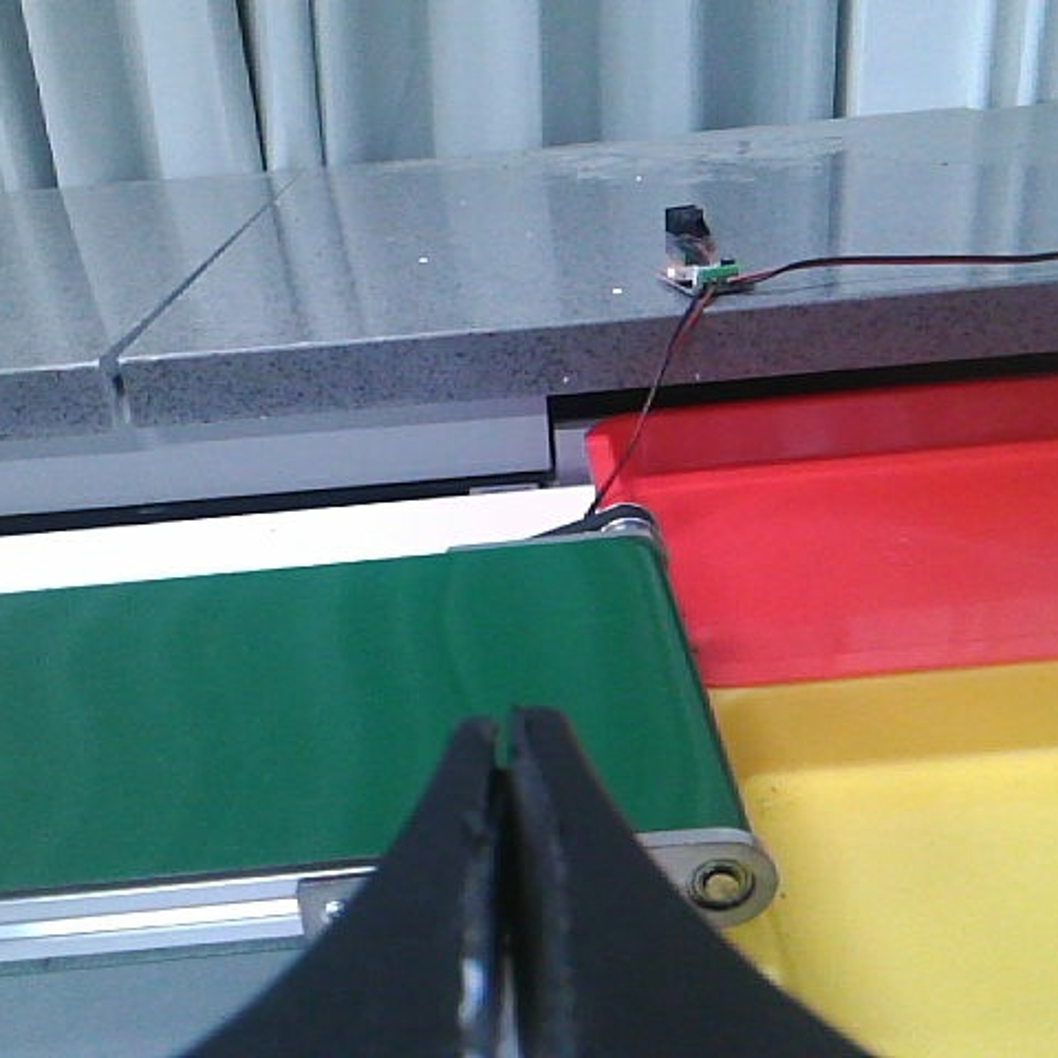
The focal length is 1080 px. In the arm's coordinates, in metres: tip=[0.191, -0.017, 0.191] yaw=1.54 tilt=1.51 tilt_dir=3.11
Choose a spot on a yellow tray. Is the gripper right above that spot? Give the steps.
Yellow tray: at (988, 836)
Where the gripper would land: below the image
Gap right in the image ≈ 0.133 m
Gap up in the image ≈ 0.176 m
Image right, in the arm's axes = (cos(yaw), sin(yaw)) = (cos(1.54), sin(1.54)) = (0.031, 1.000)
Image up, in the arm's axes = (-sin(yaw), cos(yaw)) = (-1.000, 0.031)
Move = gap right * image right + gap up * image up = 0.133 * (0.031, 1.000) + 0.176 * (-1.000, 0.031) = (-0.172, 0.138) m
New position = tip + move = (0.191, -0.017) + (-0.172, 0.138) = (0.019, 0.121) m
Length of the move = sqrt((-0.172)^2 + 0.138^2) = 0.221 m
Lined up (within 0.02 m)? 0.221 >= 0.02, so no
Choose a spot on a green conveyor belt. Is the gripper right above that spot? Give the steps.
Green conveyor belt: at (239, 721)
Where the gripper would land: below the image
Gap right in the image ≈ -0.090 m
Gap up in the image ≈ 0.172 m
Image right, in the arm's axes = (cos(yaw), sin(yaw)) = (cos(1.54), sin(1.54)) = (0.031, 1.000)
Image up, in the arm's axes = (-sin(yaw), cos(yaw)) = (-1.000, 0.031)
Move = gap right * image right + gap up * image up = -0.090 * (0.031, 1.000) + 0.172 * (-1.000, 0.031) = (-0.175, -0.085) m
New position = tip + move = (0.191, -0.017) + (-0.175, -0.085) = (0.016, -0.102) m
Length of the move = sqrt((-0.175)^2 + (-0.085)^2) = 0.195 m
Lined up (within 0.02 m)? 0.195 >= 0.02, so no
